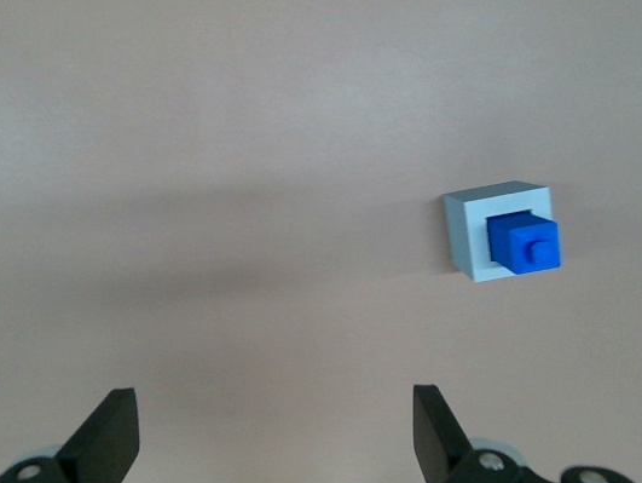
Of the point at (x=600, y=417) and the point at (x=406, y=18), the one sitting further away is the point at (x=600, y=417).
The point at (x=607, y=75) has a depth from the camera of 21.7in.
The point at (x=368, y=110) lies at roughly 21.7in from the camera.
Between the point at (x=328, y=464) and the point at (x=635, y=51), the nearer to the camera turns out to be the point at (x=635, y=51).
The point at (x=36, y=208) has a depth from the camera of 22.0in.
